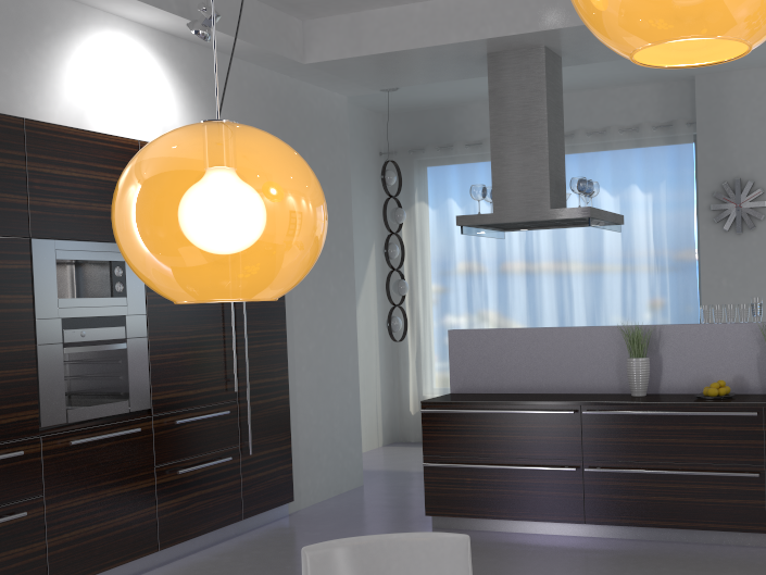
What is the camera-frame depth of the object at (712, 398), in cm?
591.6
